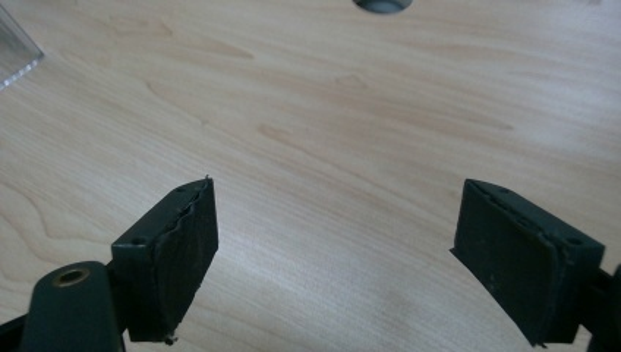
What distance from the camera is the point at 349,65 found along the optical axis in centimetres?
22.2

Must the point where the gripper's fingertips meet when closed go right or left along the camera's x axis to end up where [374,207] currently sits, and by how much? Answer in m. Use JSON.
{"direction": "right", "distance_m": 0.026}

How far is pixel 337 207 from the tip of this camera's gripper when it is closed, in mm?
60

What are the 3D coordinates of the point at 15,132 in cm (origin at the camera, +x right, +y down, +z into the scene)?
(-19.0, -2.8, 20.4)

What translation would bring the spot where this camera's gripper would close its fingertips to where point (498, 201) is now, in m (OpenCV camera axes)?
(0.038, 0.000, -0.034)

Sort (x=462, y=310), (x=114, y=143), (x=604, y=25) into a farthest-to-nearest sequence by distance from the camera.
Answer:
1. (x=604, y=25)
2. (x=114, y=143)
3. (x=462, y=310)

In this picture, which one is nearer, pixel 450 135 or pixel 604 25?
pixel 450 135

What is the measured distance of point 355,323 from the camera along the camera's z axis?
0.475 ft

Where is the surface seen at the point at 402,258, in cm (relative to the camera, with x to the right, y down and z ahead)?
(4.6, 4.1, 15.8)

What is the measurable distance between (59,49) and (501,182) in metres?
0.321

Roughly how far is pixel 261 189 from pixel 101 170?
0.097 metres

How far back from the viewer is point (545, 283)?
6.4 cm

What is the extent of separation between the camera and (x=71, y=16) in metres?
0.260

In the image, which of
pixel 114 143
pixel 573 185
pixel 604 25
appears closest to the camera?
pixel 573 185

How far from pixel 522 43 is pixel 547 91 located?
0.046m

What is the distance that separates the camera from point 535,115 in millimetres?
197

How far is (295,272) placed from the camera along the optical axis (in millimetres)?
156

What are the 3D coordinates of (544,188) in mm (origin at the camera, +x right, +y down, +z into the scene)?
(128, 7, 173)

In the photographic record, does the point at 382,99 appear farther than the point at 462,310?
Yes

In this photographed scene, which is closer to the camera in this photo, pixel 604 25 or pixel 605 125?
pixel 605 125

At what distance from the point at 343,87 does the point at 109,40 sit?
18.6cm

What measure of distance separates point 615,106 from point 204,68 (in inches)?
10.62

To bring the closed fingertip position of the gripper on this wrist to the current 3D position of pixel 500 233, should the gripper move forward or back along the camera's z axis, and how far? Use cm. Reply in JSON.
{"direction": "back", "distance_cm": 3.7}

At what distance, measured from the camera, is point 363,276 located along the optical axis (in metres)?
0.154

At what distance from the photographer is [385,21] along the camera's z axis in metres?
0.243

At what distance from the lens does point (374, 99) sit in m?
0.206

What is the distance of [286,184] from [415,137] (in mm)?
82
